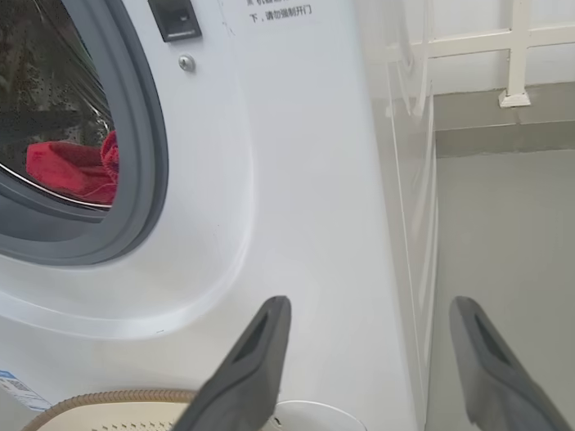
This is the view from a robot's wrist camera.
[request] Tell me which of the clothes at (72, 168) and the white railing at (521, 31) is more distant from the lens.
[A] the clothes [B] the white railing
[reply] B
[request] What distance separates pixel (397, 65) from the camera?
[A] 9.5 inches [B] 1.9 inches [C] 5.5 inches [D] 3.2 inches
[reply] A
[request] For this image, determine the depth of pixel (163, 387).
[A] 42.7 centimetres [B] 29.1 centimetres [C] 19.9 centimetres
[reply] A
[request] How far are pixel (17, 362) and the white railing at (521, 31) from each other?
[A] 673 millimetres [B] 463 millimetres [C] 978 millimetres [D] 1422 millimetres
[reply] C
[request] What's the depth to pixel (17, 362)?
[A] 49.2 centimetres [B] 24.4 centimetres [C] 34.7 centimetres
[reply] A
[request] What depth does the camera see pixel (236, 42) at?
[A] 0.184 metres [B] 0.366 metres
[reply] A
